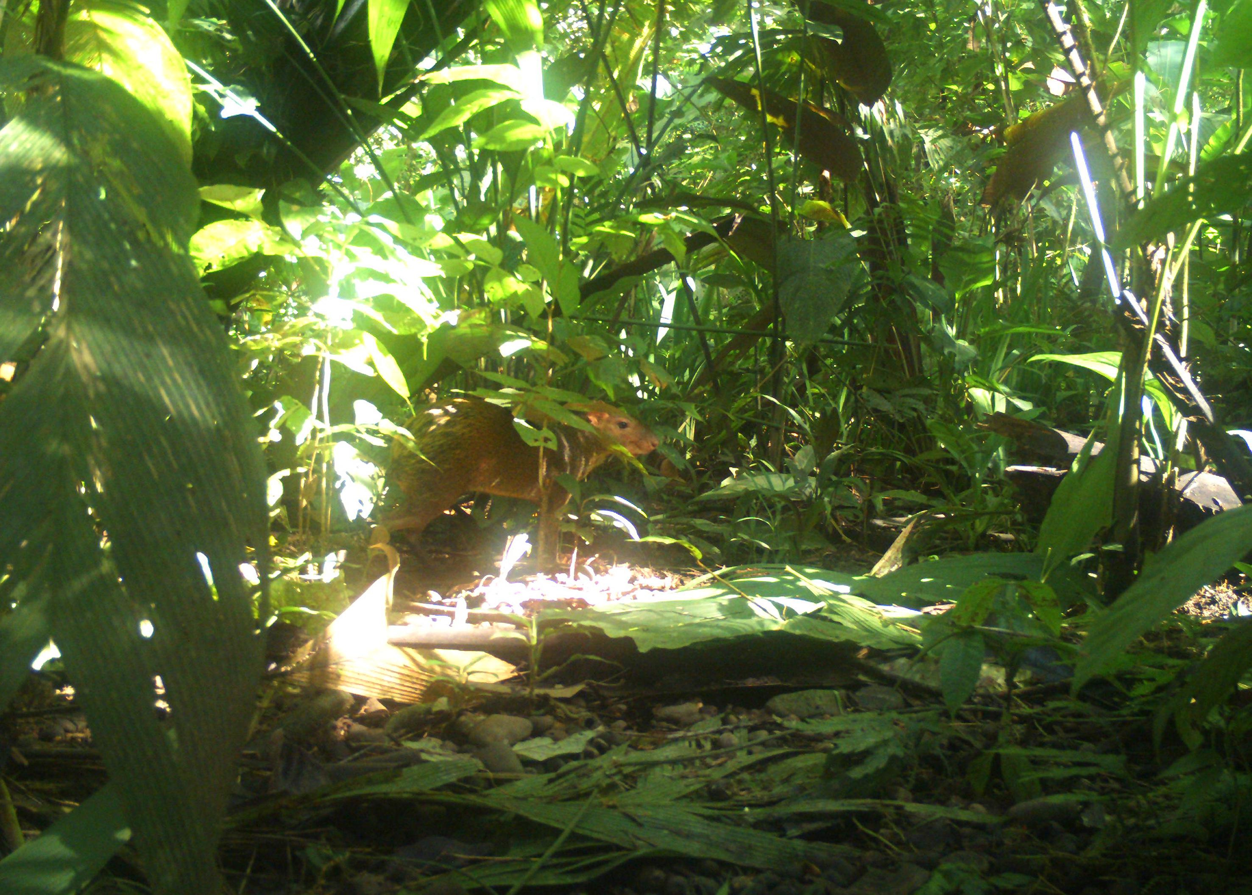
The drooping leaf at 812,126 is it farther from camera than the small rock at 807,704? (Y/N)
Y

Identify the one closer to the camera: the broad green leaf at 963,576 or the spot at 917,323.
The broad green leaf at 963,576 is closest.

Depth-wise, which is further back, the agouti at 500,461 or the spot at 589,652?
The agouti at 500,461, it's more distant.

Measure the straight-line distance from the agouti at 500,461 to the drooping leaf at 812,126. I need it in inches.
40.1 inches

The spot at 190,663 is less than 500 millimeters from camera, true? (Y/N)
N

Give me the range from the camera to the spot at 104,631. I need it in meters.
0.761 meters.

